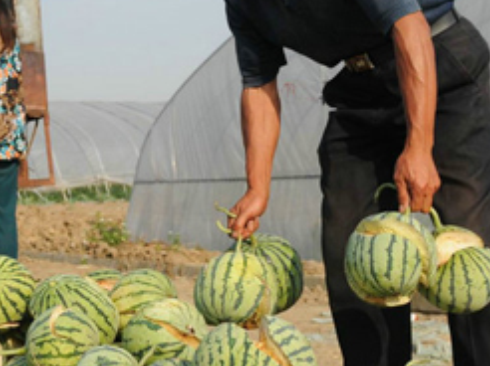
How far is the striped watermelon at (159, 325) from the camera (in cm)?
266.4
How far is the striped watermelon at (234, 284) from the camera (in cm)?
258.2
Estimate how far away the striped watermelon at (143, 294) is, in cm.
303.3
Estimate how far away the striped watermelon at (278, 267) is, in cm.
277.5
